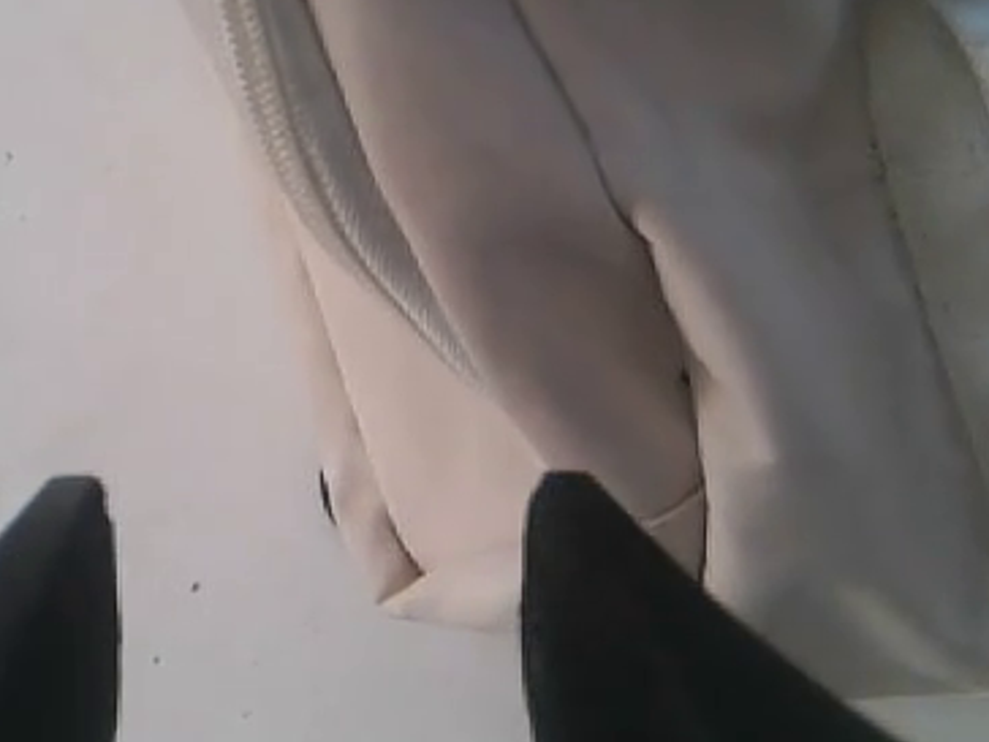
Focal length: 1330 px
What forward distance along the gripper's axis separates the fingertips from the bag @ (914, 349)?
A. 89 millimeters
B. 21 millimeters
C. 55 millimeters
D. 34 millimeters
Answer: A
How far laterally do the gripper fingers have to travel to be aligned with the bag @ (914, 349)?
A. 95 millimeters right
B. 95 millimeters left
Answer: A
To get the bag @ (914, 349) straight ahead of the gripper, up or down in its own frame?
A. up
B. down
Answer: B
